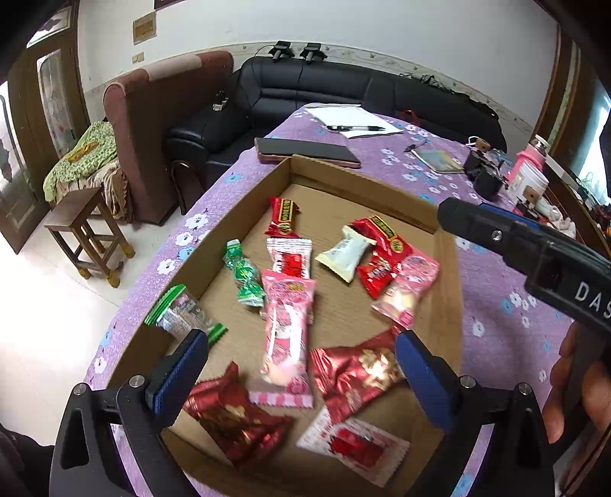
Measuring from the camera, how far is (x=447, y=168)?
38.2 centimetres

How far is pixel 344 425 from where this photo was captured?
121 millimetres

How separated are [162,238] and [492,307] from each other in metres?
1.461

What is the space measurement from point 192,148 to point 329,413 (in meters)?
1.216

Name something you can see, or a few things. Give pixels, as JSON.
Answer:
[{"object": "clear green-edged bag", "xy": [179, 313]}]

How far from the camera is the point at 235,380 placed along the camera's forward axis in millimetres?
128

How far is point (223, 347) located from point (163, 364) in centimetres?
8.6

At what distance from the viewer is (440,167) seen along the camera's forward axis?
0.380 meters

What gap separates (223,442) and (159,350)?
0.081 meters

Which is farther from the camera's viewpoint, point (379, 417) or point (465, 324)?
point (465, 324)

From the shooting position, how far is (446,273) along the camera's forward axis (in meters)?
0.195

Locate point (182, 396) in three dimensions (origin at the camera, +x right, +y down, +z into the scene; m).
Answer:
(-0.047, 0.052, 0.073)

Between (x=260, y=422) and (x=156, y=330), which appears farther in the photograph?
(x=156, y=330)

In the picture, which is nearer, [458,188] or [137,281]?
[137,281]

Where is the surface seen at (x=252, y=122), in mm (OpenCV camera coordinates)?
(-309, -872, 1248)

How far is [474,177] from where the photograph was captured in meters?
0.370

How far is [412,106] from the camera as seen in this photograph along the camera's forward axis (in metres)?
1.048

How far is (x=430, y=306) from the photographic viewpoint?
0.639ft
